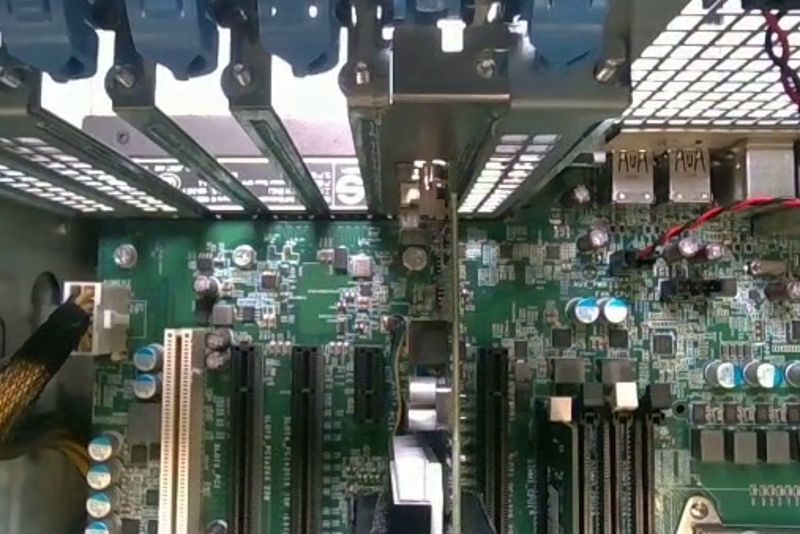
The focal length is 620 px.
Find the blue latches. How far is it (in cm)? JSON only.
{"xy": [166, 3], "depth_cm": 9.1}
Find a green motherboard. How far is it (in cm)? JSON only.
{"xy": [306, 270], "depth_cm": 21.5}
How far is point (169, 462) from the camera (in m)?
0.200
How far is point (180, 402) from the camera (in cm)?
20.1
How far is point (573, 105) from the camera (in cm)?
10.4
